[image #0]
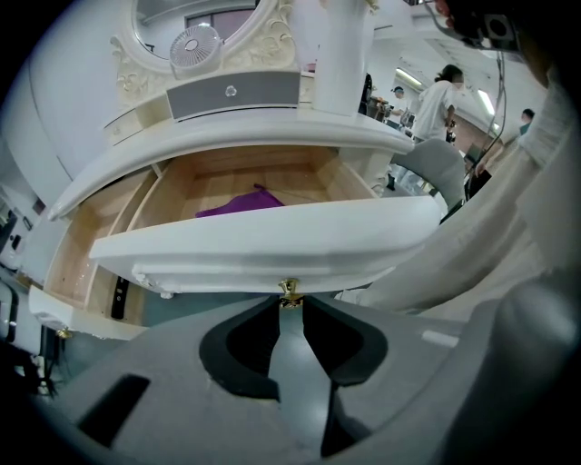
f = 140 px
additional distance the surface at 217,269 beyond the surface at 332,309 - 2.8 centimeters.
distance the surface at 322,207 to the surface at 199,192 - 27.5 centimeters.
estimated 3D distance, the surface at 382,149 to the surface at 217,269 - 31.3 centimeters.
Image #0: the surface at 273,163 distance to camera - 32.1 centimeters.
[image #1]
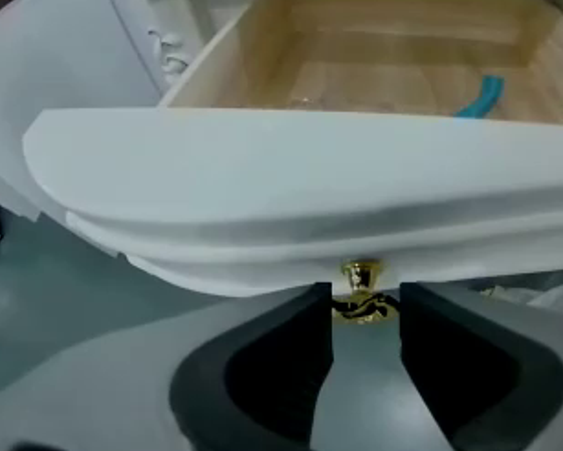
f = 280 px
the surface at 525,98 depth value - 17.6 centimeters.
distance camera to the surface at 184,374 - 6.1 centimeters.
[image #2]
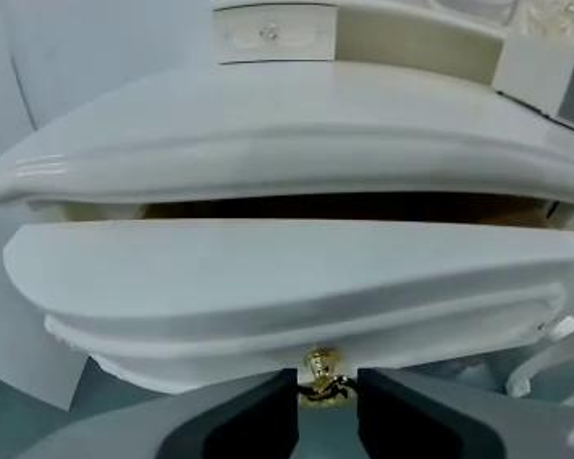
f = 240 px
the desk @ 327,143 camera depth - 9.9 centimeters.
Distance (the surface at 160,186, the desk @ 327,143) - 7.5 centimeters.
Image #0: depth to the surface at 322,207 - 9.9 centimeters.
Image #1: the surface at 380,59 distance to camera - 23.9 centimeters.
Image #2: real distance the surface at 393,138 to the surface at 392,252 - 5.2 centimeters.
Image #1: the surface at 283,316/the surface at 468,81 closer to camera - The surface at 283,316.
